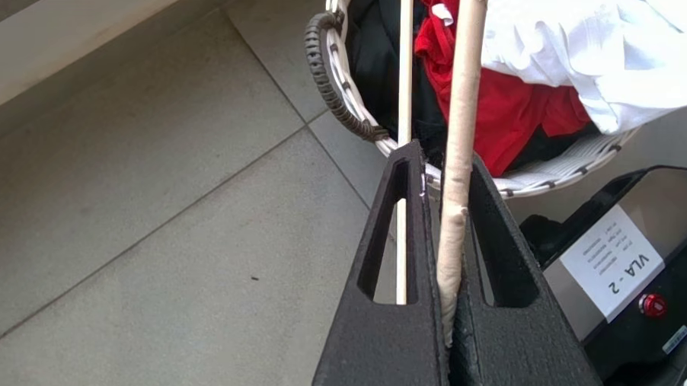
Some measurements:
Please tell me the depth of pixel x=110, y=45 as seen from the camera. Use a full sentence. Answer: Relative to the camera, pixel x=110, y=45 sits at a depth of 715 millimetres.
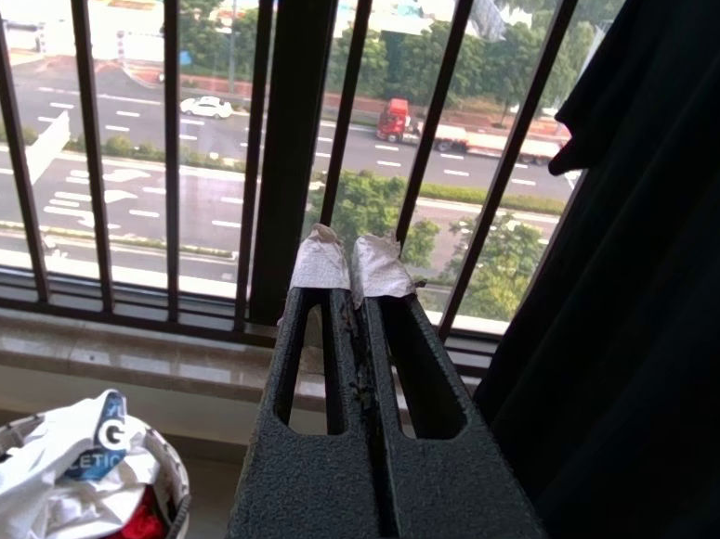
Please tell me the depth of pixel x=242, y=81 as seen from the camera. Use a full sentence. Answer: Relative to the camera, pixel x=242, y=81 sits at a depth of 900 millimetres.
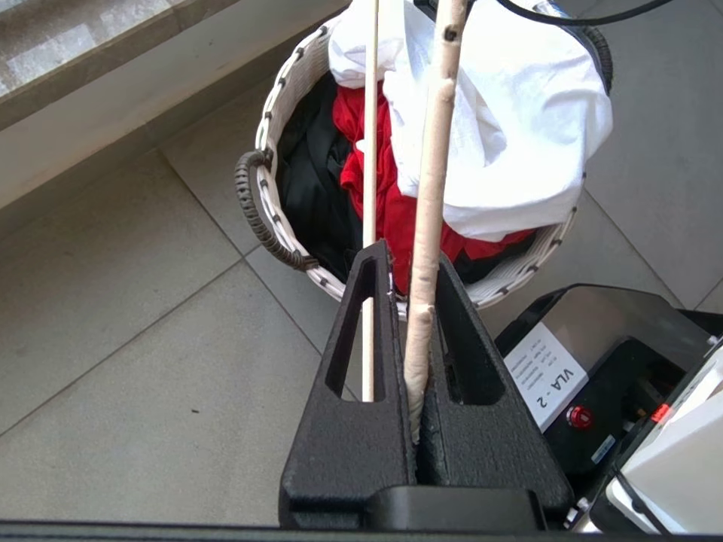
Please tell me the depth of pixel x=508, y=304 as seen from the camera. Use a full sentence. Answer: Relative to the camera, pixel x=508, y=304 sits at a depth of 876 millimetres.
